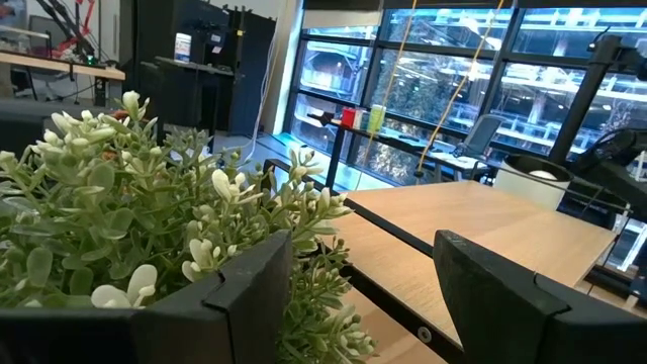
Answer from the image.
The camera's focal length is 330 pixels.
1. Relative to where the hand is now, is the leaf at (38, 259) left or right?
Left.
